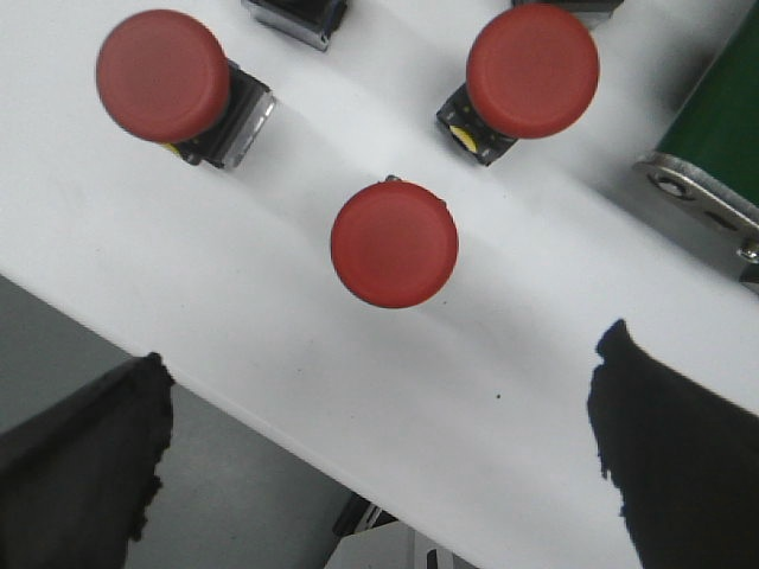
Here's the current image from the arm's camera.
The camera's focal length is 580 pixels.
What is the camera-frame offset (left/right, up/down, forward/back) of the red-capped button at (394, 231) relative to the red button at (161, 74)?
6.7 centimetres to the right, 4.5 centimetres down and 0.4 centimetres forward
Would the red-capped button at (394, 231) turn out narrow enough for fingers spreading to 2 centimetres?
No
